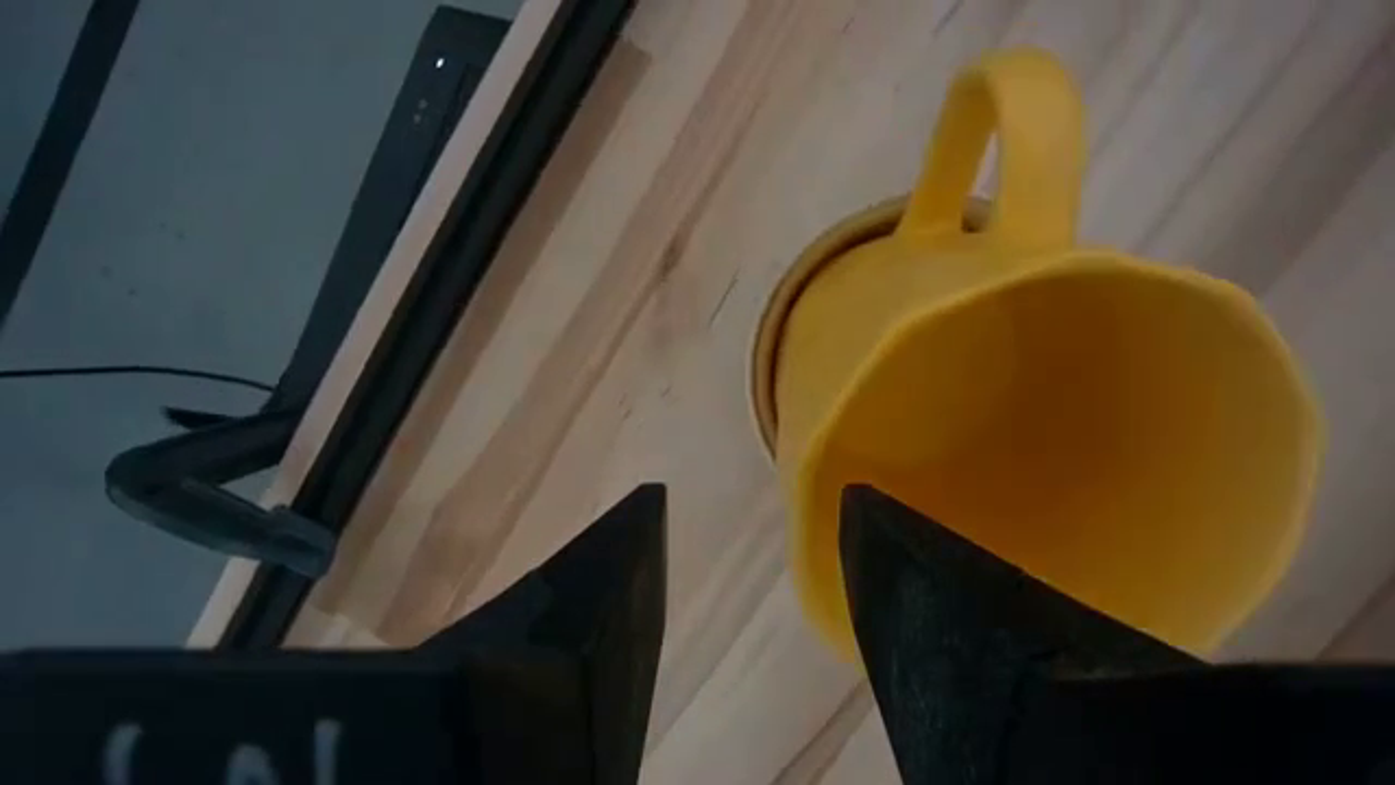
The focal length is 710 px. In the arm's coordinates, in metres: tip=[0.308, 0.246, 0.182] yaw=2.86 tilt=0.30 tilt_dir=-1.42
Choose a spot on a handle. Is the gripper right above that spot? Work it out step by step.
Handle: pixel (1005, 121)
Going straight down, the gripper lands at: (788, 409)
Gap right in the picture ≈ 0.039 m
Gap up in the picture ≈ 0.064 m
Picture right, in the arm's axes = (cos(yaw), sin(yaw)) = (cos(2.86), sin(2.86)) = (-0.961, 0.278)
Picture up, in the arm's axes = (-sin(yaw), cos(yaw)) = (-0.278, -0.961)
Move = gap right · picture right + gap up · picture up = 0.039 · (-0.961, 0.278) + 0.064 · (-0.278, -0.961) = (-0.055, -0.051) m
New position = tip + move = (0.308, 0.246) + (-0.055, -0.051) = (0.253, 0.195) m
Length of the move = √((-0.055)² + (-0.051)²) = 0.075 m
Lined up (within 0.02 m)? 0.075 ≥ 0.02, so no
